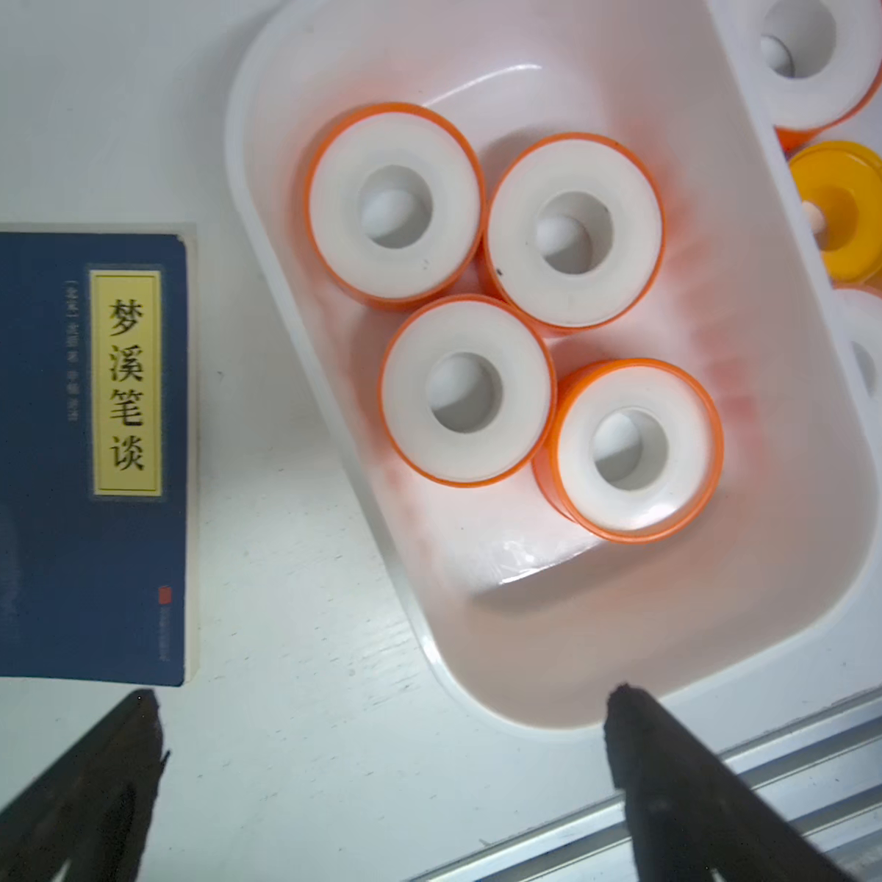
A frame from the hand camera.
Q1. If the navy booklet were packed so it is in the same image column as the orange-rimmed roll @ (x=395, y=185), would that mean pushing it left?
a. no b. yes
A1. a

Q2. To measure how far the navy booklet is from the gripper, holding the tape's zero end at the navy booklet, which way would the tape run as seen from the camera, right or left?
a. left b. right
A2. b

Q3. Compared with the navy booklet, does the orange-rimmed roll have more room between it and the photo's top edge?
a. yes b. no
A3. b

